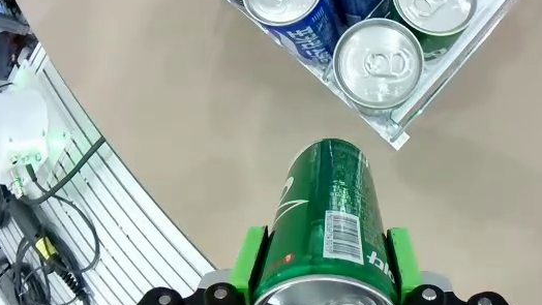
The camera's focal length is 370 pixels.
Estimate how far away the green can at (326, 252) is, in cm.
12.3
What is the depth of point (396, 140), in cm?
34.0
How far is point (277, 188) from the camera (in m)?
0.365
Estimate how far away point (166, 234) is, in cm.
53.6
